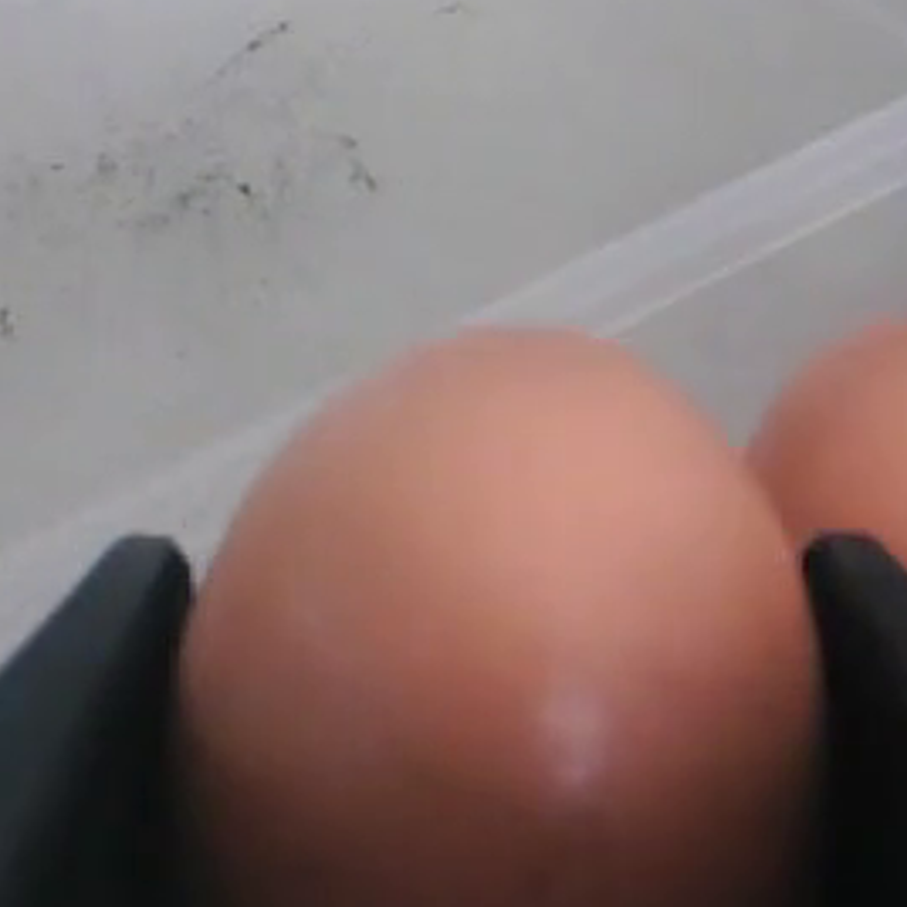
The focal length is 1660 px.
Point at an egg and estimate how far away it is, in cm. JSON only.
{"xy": [499, 722], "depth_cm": 9.0}
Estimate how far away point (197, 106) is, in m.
0.317
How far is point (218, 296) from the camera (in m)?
0.272
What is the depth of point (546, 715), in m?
0.091
